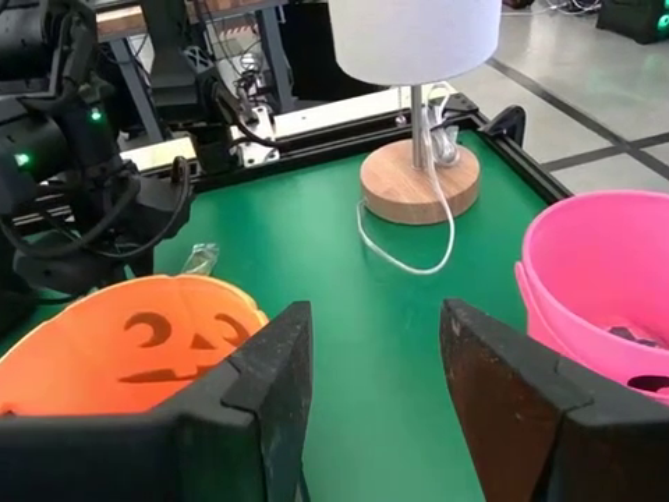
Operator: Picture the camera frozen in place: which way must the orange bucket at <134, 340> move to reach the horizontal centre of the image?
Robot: right
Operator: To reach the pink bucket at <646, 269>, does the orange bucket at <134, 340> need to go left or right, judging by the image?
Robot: right
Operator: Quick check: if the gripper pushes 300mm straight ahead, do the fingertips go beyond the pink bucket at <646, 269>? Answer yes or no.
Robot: yes
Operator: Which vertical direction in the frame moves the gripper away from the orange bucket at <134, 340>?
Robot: up
